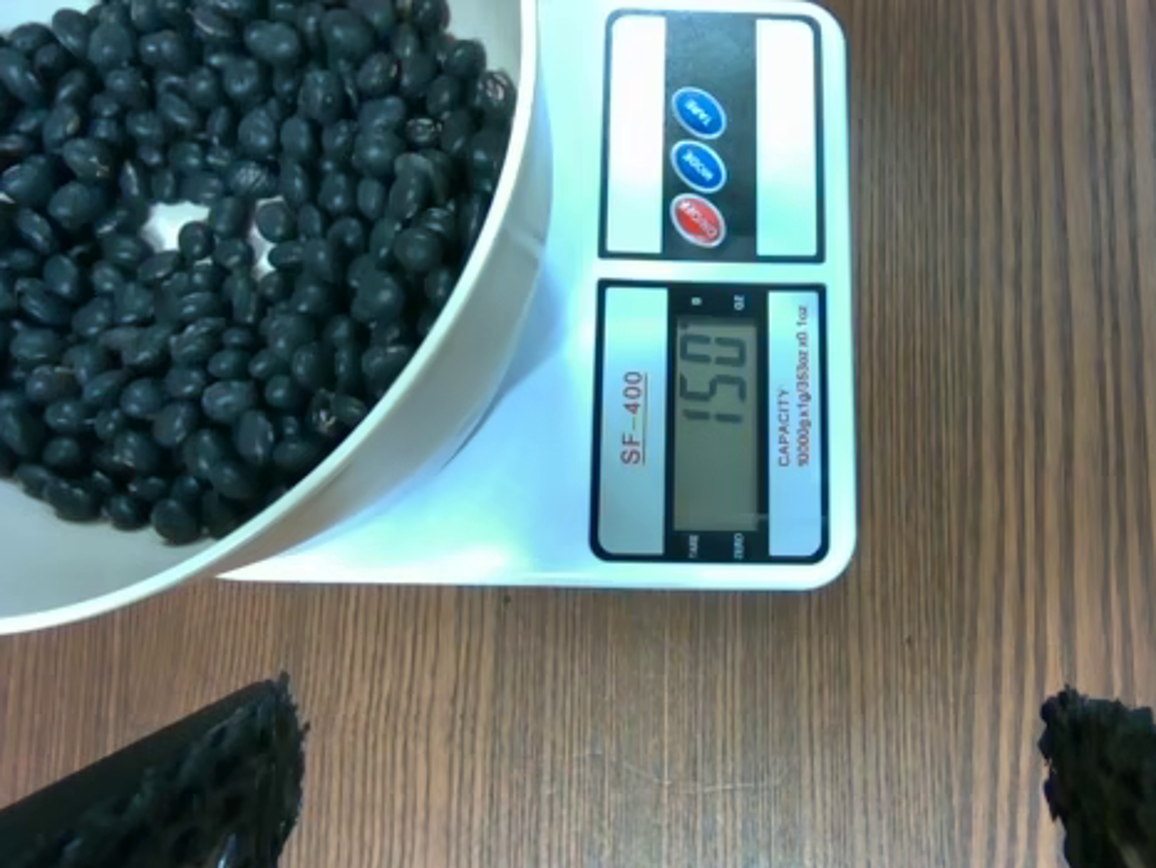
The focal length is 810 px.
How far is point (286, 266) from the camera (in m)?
0.169
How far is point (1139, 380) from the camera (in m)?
0.204
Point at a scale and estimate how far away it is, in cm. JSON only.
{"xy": [651, 472], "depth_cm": 19.0}
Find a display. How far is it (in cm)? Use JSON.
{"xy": [718, 343], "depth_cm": 19.5}
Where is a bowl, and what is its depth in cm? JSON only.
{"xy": [6, 571], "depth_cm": 13.9}
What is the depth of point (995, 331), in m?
0.209
